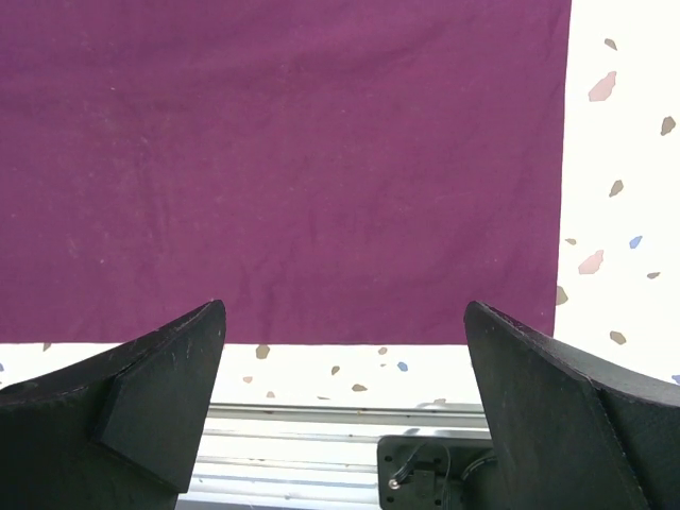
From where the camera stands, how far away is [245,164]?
0.319 meters

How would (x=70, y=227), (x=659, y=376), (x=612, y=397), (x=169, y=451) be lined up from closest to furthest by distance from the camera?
(x=612, y=397), (x=169, y=451), (x=659, y=376), (x=70, y=227)

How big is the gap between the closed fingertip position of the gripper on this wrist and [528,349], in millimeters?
67

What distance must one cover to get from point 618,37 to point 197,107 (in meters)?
0.294

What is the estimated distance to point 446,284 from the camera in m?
0.317

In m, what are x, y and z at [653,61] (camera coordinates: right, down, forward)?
(0.197, -0.129, 0.266)

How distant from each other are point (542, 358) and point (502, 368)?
24 mm

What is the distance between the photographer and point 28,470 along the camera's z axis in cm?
6.0

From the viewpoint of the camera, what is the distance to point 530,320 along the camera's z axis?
31.4 centimetres

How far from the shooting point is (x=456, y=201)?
0.302 meters

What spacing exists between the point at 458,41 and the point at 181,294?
288 mm

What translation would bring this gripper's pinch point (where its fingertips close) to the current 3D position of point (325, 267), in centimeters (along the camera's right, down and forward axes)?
(-1.7, -1.4, 17.9)

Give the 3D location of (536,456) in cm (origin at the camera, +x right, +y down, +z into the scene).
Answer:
(4.3, 4.4, 9.4)

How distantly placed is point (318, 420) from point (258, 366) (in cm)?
7.0

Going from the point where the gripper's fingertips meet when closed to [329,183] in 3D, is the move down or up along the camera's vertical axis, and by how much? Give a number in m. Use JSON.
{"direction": "up", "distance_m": 0.076}

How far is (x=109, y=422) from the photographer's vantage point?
77 millimetres

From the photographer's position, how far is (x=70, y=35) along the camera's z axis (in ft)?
1.035

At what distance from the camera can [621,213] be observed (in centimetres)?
29.0

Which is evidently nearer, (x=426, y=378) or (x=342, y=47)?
(x=342, y=47)

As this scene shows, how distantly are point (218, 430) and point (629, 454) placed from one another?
379mm

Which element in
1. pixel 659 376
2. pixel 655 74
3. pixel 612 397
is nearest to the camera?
pixel 612 397

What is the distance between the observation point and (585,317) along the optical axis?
309 mm

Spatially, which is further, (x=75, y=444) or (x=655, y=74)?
(x=655, y=74)

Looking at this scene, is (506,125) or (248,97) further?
(248,97)

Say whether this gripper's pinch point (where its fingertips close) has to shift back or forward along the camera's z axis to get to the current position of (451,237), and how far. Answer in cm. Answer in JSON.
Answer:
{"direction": "forward", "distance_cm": 15.9}

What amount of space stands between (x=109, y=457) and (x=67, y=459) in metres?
0.013

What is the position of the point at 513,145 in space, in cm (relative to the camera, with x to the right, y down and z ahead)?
(11.4, -8.1, 28.8)
